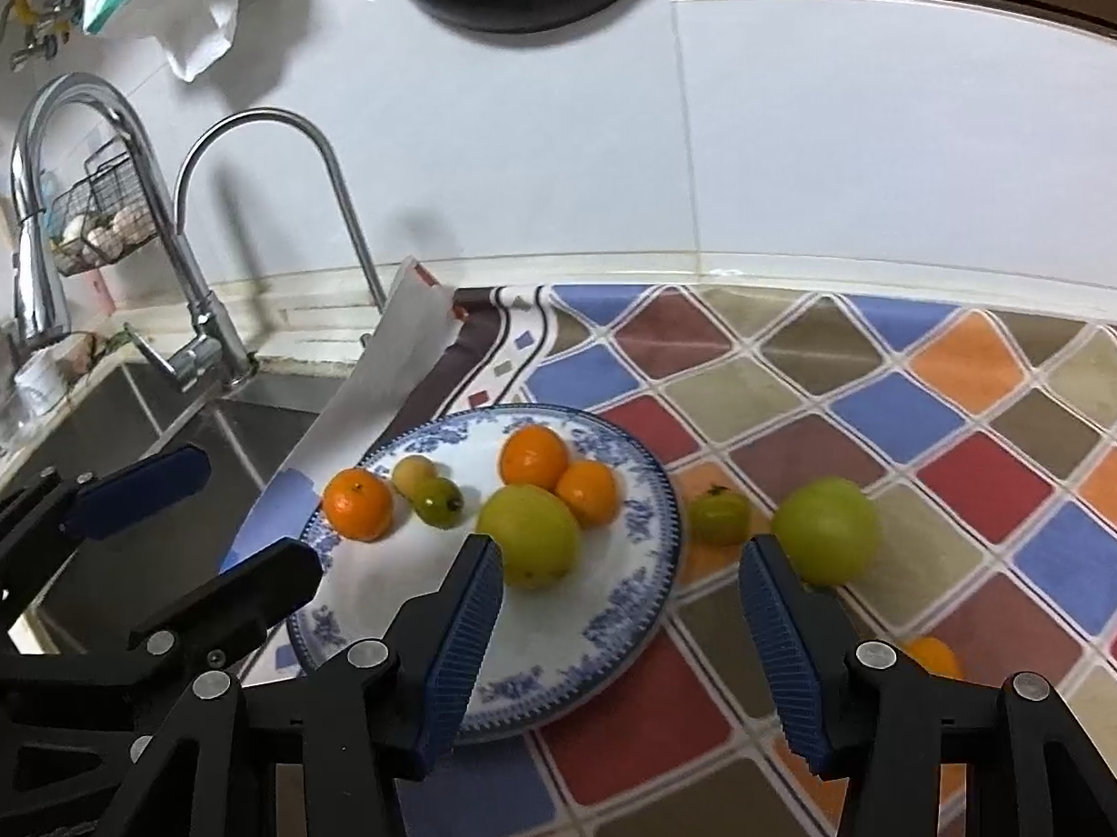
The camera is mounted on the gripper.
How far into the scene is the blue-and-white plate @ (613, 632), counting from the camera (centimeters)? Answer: Its depth is about 23 cm.
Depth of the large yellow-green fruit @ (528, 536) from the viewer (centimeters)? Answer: Roughly 24 cm from the viewpoint.
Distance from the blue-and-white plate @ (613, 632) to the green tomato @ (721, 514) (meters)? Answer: Estimated: 0.08 m.
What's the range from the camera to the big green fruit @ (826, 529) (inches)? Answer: That's 9 in.
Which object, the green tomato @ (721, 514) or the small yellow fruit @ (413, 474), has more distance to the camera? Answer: The small yellow fruit is further.
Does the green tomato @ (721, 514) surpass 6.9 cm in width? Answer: no
